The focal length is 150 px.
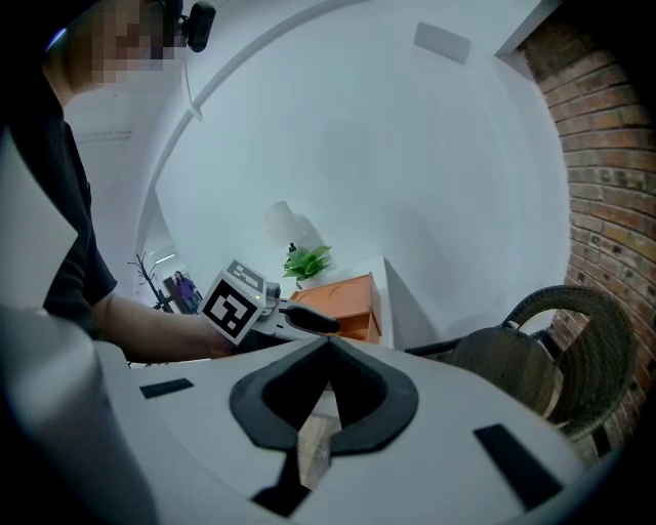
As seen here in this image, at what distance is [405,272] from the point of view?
67.3cm

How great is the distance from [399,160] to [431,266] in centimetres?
47.2

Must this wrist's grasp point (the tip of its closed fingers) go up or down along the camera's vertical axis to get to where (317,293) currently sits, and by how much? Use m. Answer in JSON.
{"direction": "down", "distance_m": 0.040}

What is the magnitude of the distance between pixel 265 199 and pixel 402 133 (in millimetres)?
688

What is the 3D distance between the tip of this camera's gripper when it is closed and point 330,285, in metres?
0.325

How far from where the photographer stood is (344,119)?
50.2 cm

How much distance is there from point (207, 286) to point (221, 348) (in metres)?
1.442

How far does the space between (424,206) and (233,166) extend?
98.8 centimetres

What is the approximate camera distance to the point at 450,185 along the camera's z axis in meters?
0.487

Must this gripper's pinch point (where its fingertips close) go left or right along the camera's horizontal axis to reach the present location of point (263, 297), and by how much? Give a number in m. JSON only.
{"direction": "left", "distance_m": 0.070}

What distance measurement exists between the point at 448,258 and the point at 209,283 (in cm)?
172.2

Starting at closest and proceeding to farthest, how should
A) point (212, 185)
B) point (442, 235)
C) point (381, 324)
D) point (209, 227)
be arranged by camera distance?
1. point (381, 324)
2. point (442, 235)
3. point (212, 185)
4. point (209, 227)

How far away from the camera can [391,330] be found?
0.300m

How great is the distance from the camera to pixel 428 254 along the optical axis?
61.3 centimetres

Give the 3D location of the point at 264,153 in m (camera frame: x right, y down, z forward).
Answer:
(-0.319, -0.526, 0.638)

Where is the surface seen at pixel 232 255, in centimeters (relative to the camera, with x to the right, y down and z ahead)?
(-66.4, -3.0, 94.9)

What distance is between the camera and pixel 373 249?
67.8 centimetres

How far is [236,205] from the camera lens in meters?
0.792

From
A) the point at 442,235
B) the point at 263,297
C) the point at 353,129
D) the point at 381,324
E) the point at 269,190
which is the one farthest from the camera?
the point at 269,190

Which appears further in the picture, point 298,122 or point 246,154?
point 246,154

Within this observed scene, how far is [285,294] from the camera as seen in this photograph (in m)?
0.708

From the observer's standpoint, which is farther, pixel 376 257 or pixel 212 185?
pixel 212 185

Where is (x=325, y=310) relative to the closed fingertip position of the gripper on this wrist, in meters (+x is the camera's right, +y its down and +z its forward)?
(-0.003, 0.060, 0.232)

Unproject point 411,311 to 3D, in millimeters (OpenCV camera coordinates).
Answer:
(430, 268, 735)

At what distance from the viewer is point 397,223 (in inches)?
23.90

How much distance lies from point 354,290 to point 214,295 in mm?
286
